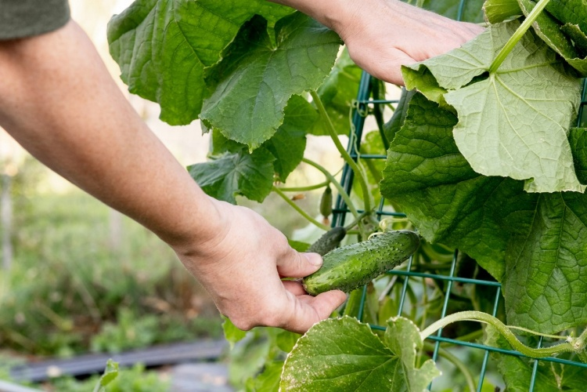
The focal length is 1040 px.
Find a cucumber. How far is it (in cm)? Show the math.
Position in the image: (361, 261)
Endpoints: (304, 288), (418, 236)
Size in the image = √((418 − 304)² + (288 − 236)²) = 125 px
Actual size ≈ 9.2 cm
Depth = focal length × actual size ÷ size in the image = 1040 × 9.2 ÷ 125 = 76.5 cm
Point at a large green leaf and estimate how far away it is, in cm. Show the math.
Position in the image: (268, 75)
Endpoints: (214, 127), (321, 25)
Size in the image = √((321 − 214)² + (127 − 25)²) = 148 px
Actual size ≈ 11.2 cm
Depth = focal length × actual size ÷ size in the image = 1040 × 11.2 ÷ 148 = 78.7 cm
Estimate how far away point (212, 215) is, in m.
0.677
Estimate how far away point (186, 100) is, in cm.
89.4
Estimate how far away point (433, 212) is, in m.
0.770
